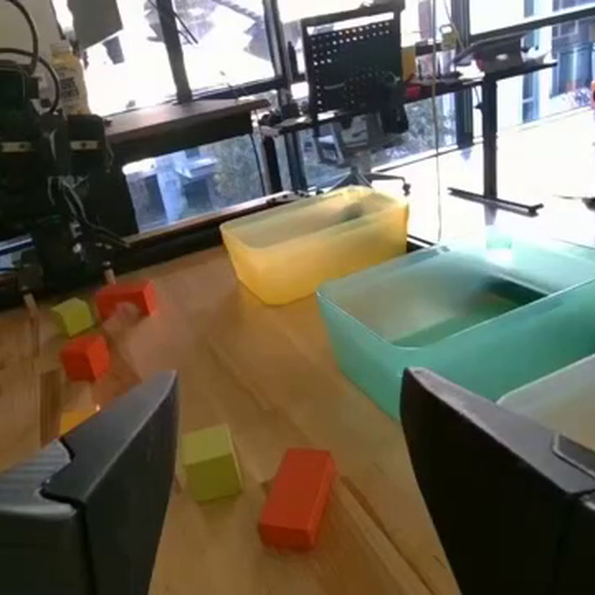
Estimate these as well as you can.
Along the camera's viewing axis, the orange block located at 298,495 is 11.7 inches out.
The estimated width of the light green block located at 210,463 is 1.2 inches.
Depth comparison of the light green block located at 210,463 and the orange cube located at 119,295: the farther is the orange cube.
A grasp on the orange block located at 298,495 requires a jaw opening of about 1.2 inches.
